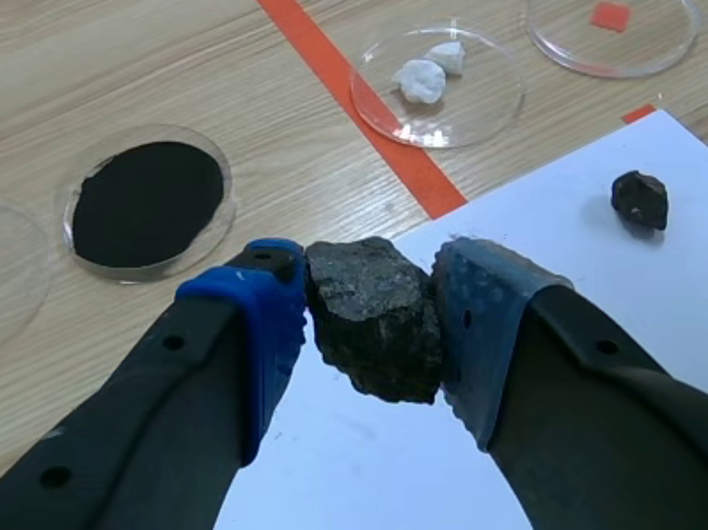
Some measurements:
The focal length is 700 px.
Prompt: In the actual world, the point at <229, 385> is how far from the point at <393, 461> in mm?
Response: 171

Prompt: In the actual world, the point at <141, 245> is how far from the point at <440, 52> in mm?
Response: 188

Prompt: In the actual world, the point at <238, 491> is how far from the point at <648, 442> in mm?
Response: 202

